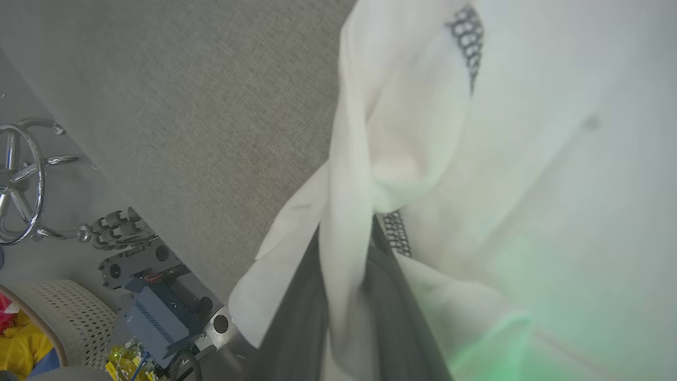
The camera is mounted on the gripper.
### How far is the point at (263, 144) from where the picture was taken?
~12.9 centimeters

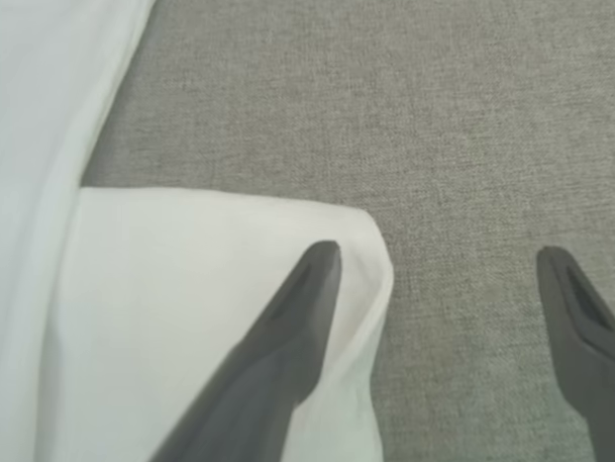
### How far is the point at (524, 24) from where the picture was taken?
~14.9 centimeters

